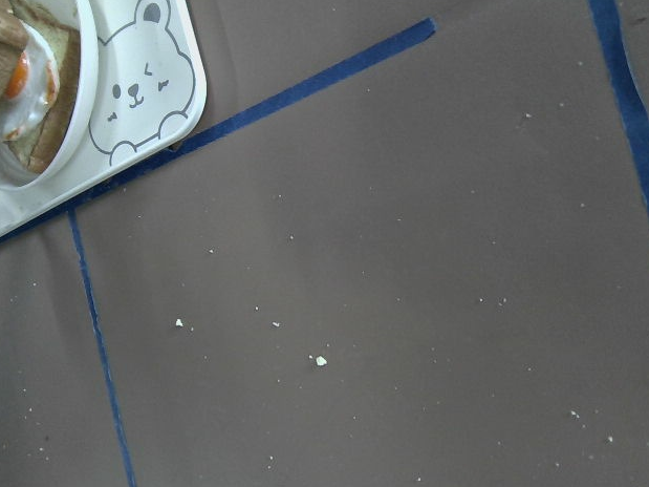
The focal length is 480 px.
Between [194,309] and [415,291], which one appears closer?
[415,291]

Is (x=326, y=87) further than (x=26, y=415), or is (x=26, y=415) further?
(x=26, y=415)

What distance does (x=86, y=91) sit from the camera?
0.369 metres

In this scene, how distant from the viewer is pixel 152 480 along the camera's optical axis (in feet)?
1.264

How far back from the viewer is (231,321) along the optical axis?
333mm

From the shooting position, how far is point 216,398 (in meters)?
0.345

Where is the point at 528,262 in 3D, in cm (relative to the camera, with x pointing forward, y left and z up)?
(23.6, -10.0, -1.0)

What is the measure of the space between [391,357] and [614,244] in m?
0.128

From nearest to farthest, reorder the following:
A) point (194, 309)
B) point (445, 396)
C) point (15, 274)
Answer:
point (445, 396)
point (194, 309)
point (15, 274)

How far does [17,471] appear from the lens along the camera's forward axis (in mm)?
486

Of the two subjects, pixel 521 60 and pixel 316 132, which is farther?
pixel 316 132

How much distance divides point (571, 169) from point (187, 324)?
0.268 metres

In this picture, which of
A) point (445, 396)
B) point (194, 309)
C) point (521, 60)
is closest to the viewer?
point (521, 60)

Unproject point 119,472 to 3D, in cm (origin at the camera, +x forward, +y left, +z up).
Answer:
(40.6, 17.2, -19.1)

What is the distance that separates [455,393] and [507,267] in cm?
7.4

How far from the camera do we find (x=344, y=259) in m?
0.287

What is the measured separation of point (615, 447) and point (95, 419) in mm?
387

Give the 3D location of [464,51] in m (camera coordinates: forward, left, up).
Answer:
(0.243, -0.071, 0.096)

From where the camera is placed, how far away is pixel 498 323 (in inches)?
9.68

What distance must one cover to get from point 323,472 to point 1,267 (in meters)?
0.372

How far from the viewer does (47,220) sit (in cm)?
42.8

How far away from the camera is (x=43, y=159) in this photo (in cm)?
39.2

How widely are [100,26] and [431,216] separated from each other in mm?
295
